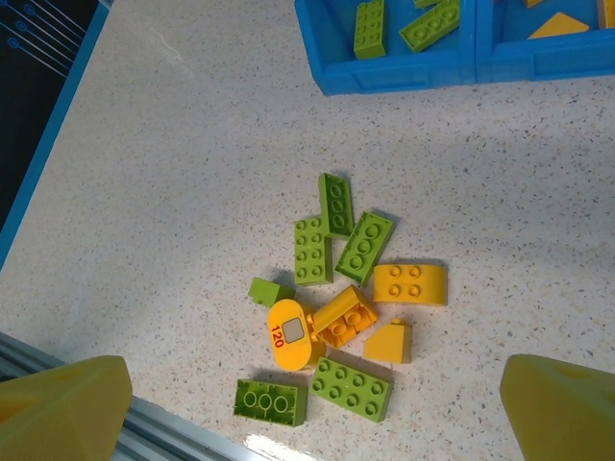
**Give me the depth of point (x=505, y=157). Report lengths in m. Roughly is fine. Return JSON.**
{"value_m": 0.33}

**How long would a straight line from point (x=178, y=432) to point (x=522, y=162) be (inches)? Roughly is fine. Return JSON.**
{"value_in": 17}

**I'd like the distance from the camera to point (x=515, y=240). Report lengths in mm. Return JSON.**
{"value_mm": 303}

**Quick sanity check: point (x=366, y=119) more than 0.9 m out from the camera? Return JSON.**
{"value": false}

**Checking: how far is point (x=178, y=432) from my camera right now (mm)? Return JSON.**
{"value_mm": 390}

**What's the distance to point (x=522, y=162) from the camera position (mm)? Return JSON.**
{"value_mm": 318}

